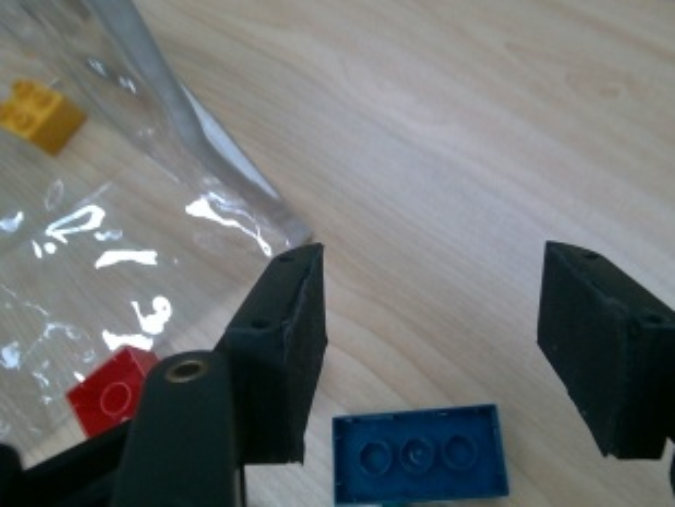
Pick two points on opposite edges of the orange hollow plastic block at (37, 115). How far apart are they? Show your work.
Actual size ≈ 3.0 cm
Opposite edges: (25, 138), (51, 90)
Size in the image = √((51 - 25)² + (138 - 90)²) = 55 px
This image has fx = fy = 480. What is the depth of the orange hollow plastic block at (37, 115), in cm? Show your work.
Depth = focal length · actual size / size in the image = 480 · 3.0 / 55 = 26.2 cm
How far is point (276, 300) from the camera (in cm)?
8.0
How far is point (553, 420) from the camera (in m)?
0.19
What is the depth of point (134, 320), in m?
0.23
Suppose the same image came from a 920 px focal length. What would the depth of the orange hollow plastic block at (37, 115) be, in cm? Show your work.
Depth = focal length · actual size / size in the image = 920 · 3.0 / 55 = 50.2 cm
